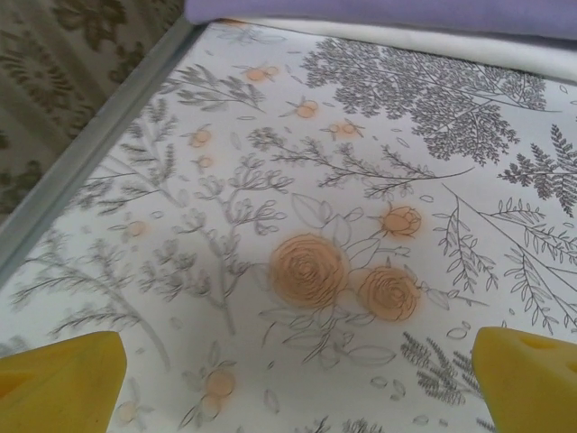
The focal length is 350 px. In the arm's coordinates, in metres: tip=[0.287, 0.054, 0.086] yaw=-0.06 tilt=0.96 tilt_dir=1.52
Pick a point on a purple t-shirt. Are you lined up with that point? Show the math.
Purple t-shirt: pixel (550, 18)
Going straight down, the gripper lands at: (302, 371)
Offset right in the image ≈ 0.134 m
Offset up in the image ≈ 0.159 m
Image right, in the arm's axes = (cos(yaw), sin(yaw)) = (cos(-0.06), sin(-0.06)) = (0.998, -0.060)
Image up, in the arm's axes = (-sin(yaw), cos(yaw)) = (0.060, 0.998)
Move = offset right × image right + offset up × image up = 0.134 × (0.998, -0.060) + 0.159 × (0.060, 0.998) = (0.143, 0.151) m
Goal = tip + move = (0.287, 0.054) + (0.143, 0.151) = (0.430, 0.205) m
Distance to move = √(0.143² + 0.151²) = 0.208 m
Lined up (within 0.02 m)? 0.208 ≥ 0.02, so no
